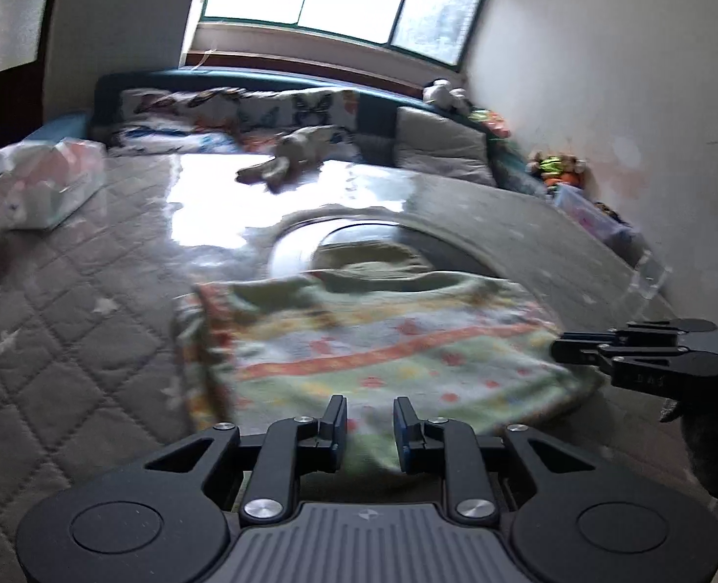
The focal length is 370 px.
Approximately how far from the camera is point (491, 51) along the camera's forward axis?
7.356 ft

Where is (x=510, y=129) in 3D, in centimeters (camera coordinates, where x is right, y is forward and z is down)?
(104.3, 221.0, -115.4)

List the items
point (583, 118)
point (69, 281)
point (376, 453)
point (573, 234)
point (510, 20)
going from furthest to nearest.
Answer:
point (510, 20), point (583, 118), point (573, 234), point (69, 281), point (376, 453)

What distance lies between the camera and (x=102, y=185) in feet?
1.177

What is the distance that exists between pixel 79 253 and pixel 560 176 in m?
2.161

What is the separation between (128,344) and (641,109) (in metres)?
2.221

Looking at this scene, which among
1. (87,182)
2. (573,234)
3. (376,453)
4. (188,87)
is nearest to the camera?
(376,453)

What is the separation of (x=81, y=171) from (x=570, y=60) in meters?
2.501

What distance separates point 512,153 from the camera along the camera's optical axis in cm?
207.8

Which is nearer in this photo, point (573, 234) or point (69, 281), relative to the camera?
point (69, 281)

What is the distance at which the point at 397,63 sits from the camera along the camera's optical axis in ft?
7.571

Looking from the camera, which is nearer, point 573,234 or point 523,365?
point 523,365

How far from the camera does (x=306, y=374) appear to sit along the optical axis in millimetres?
197

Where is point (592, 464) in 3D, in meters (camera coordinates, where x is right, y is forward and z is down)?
(0.053, 0.063, 0.039)

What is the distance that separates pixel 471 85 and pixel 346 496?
10.130ft

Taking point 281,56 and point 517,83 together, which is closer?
point 281,56

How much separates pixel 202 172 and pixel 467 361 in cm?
40.7

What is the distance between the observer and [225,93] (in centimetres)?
140.5

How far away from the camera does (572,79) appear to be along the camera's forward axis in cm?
168.0

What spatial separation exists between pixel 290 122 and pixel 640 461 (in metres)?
1.736

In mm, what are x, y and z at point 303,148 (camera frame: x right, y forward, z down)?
(-83, 507, -212)

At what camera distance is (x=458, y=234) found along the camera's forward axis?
1.544 ft

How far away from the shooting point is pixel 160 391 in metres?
0.180
